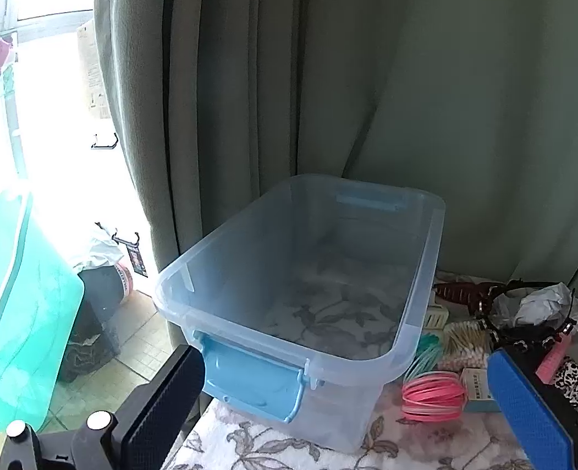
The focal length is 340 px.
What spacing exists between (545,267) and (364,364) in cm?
41.0

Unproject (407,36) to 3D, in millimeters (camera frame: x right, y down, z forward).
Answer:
(143, -263, 363)

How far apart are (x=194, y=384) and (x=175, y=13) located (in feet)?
1.023

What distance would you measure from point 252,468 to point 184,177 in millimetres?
299

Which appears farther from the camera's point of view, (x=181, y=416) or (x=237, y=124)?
(x=237, y=124)

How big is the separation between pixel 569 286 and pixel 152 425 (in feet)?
1.903

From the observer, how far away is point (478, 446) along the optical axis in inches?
9.99

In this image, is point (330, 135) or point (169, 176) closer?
point (169, 176)

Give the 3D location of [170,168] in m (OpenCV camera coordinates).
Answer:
(-0.126, -0.070, 0.333)

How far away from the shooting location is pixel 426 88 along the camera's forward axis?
15.14 inches

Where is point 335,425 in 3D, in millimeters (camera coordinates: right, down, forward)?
(34, 161, 250)

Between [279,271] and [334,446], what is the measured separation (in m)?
0.243

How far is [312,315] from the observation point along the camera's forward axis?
0.448 meters

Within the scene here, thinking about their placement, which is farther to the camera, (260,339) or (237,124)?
(237,124)

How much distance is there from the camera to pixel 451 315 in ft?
1.390

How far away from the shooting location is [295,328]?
0.431m

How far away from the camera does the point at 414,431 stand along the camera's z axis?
0.287 meters

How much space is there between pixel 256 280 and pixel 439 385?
24.2 cm

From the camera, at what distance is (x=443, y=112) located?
0.388 meters

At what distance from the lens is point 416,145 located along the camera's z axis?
42.4 cm

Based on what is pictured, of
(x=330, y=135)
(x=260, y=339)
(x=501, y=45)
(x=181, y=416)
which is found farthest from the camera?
(x=330, y=135)

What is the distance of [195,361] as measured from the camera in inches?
3.97

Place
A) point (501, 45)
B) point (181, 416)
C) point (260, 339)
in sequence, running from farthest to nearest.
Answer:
point (501, 45) > point (260, 339) > point (181, 416)
